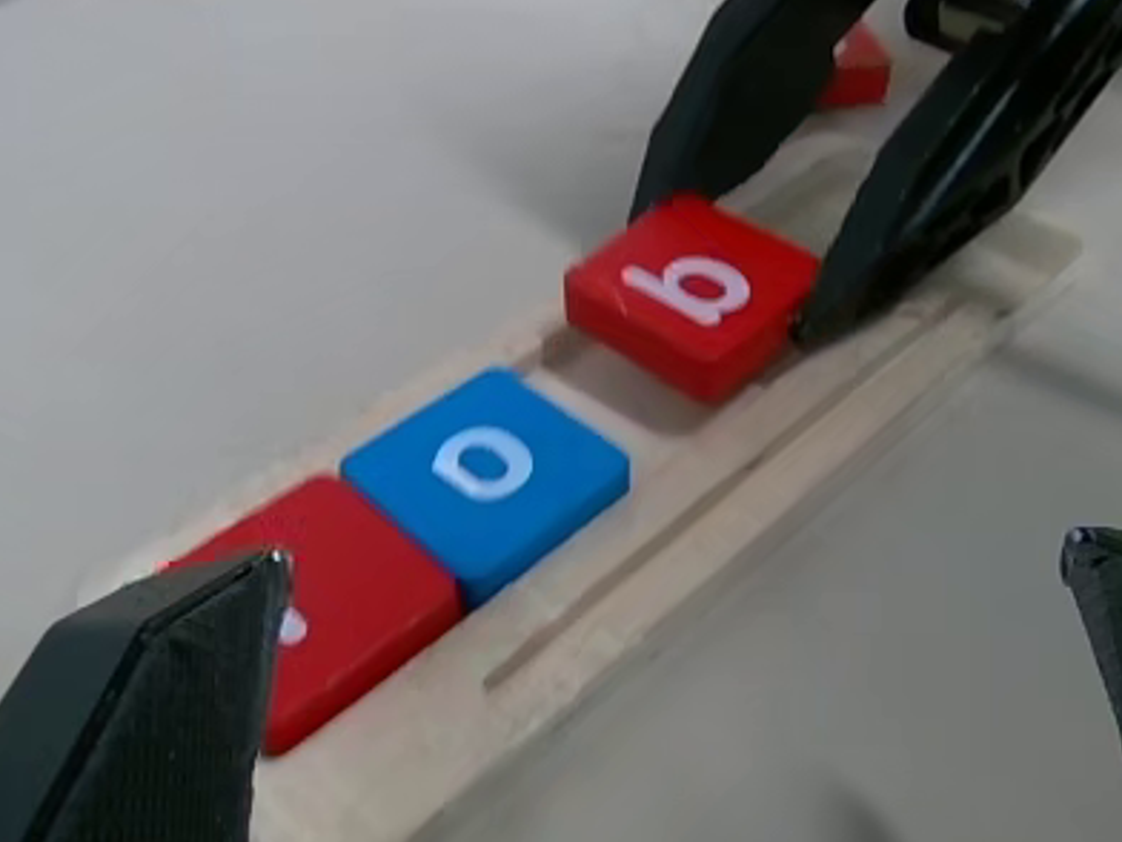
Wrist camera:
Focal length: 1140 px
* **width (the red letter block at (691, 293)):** 34 mm
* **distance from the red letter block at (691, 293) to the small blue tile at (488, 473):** 45 mm
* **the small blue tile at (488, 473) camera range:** 159 mm
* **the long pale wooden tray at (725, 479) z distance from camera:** 165 mm
